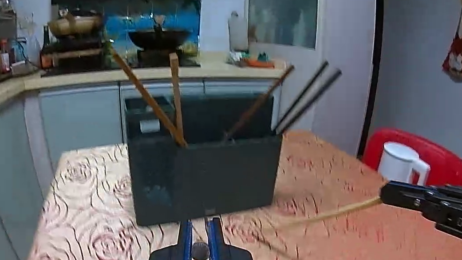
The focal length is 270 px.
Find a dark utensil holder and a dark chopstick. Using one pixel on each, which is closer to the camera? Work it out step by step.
Dark utensil holder: at (210, 177), depth ≈ 35.7 cm
Dark chopstick: at (335, 75), depth ≈ 31.9 cm
Comparison: 31.9 < 35.7
Closer: dark chopstick
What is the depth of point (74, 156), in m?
0.56
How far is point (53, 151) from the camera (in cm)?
113.5
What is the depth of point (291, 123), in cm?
35.9
